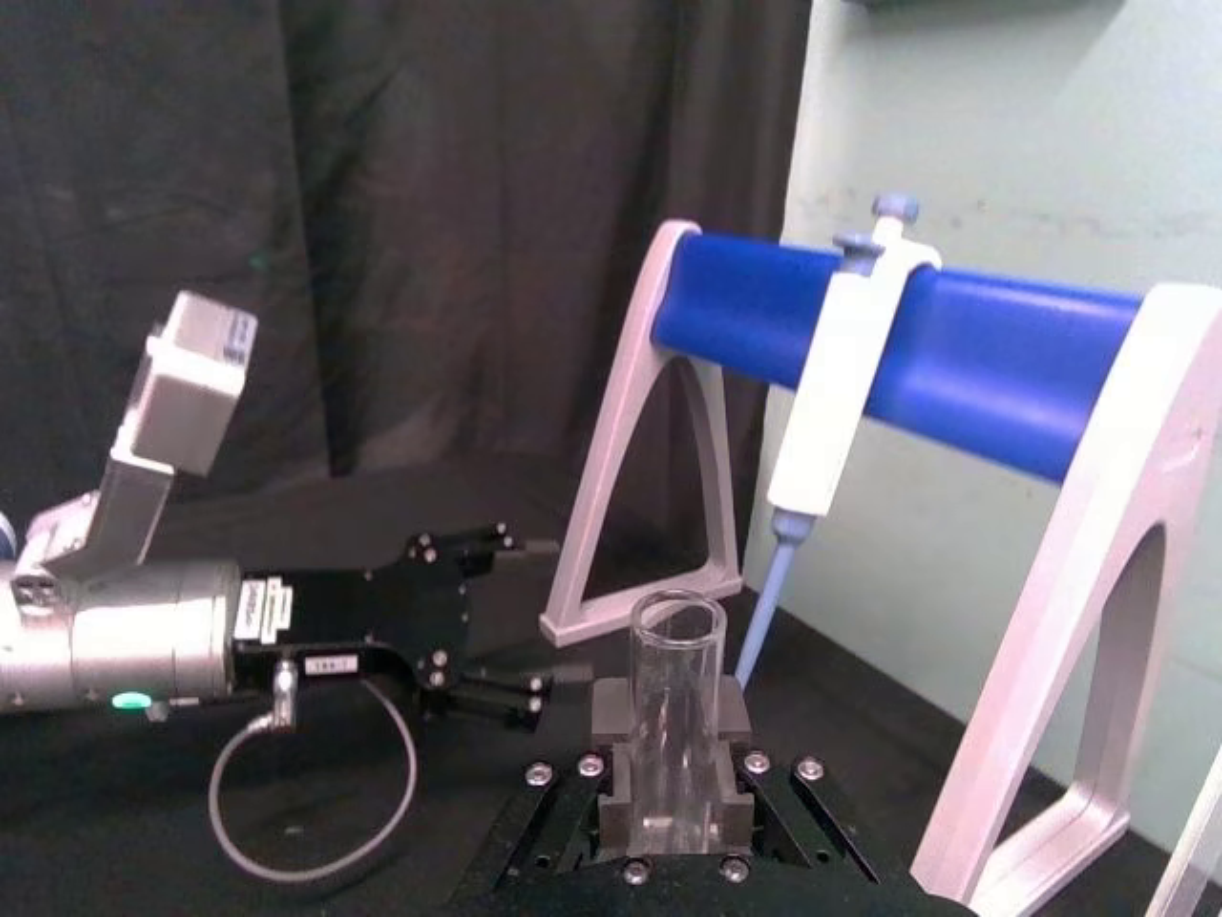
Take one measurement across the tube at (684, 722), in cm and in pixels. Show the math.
Real span ≈ 1.6 cm
Opposite edges: (632, 722), (716, 723)
Apparent span = sqrt((716 - 632)^2 + (723 - 722)^2) = 84 px
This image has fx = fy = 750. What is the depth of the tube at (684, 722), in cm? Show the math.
Distance from the camera = focal length * real span / apparent span = 750 * 1.6 / 84 = 14.3 cm
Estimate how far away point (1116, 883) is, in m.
0.353
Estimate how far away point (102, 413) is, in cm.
61.8
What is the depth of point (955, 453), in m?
0.746
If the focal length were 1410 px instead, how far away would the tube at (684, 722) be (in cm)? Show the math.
Distance from the camera = focal length * real span / apparent span = 1410 * 1.6 / 84 = 26.9 cm
